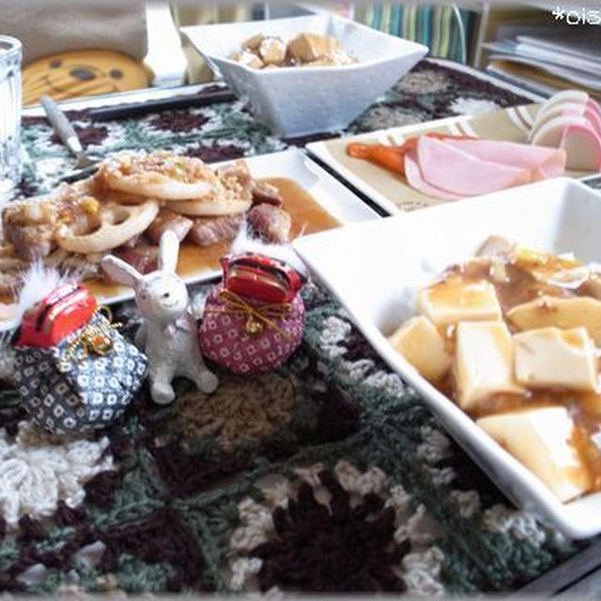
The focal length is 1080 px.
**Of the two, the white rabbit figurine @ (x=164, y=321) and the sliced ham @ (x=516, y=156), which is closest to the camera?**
the white rabbit figurine

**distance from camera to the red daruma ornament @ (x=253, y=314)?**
49.5 centimetres

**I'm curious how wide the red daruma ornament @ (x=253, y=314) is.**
4.6 centimetres

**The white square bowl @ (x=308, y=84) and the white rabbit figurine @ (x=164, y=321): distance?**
25.7 centimetres

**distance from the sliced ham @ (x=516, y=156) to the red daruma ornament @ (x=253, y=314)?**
24.6 centimetres

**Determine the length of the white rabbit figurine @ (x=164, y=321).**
7.5 centimetres

